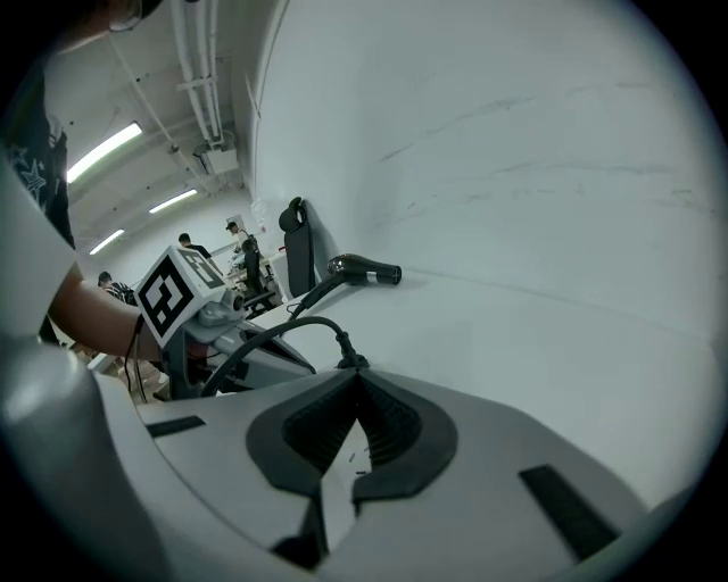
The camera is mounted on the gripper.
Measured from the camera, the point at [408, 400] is 7.0 cm away.
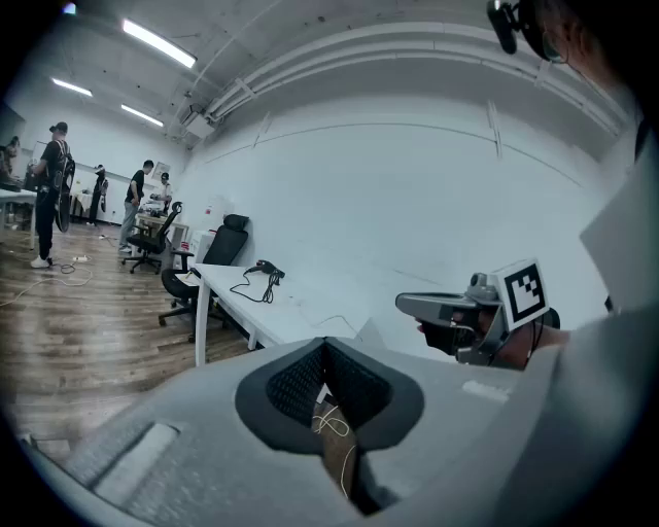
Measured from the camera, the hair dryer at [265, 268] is 109.1 cm away.
